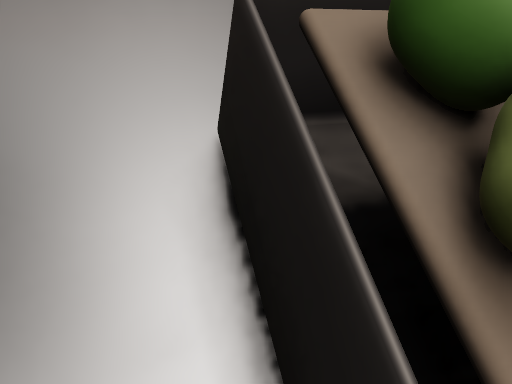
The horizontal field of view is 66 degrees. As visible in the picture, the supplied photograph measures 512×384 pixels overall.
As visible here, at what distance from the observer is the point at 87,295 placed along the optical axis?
0.182 metres

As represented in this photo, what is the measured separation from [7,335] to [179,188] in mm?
105

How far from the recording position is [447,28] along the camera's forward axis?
12.2 centimetres

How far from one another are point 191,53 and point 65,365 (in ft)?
0.727

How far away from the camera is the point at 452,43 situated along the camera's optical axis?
123 mm

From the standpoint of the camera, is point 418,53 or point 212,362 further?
point 212,362

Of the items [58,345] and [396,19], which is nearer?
[396,19]

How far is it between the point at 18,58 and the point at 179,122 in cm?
11.7

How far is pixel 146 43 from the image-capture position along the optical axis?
0.294 m

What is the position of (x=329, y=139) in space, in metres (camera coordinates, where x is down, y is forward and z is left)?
(-0.035, 0.261, -0.048)

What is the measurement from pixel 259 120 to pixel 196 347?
10.4 centimetres

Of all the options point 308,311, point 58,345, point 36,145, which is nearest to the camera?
point 308,311

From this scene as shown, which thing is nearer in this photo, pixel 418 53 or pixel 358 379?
pixel 358 379

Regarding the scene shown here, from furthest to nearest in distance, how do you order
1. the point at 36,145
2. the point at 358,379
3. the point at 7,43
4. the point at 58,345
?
the point at 7,43
the point at 36,145
the point at 58,345
the point at 358,379

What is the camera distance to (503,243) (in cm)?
10.6

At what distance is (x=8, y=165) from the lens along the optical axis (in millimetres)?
214

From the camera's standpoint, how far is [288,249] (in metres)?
0.145

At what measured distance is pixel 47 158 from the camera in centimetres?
22.1

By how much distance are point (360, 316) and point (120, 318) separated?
0.120 m

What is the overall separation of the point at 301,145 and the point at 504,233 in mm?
60

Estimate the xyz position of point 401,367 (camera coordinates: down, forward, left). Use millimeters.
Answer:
(39, 87, -32)

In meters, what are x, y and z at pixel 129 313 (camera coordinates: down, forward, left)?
(0.055, 0.180, 0.058)

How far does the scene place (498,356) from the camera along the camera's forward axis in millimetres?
95
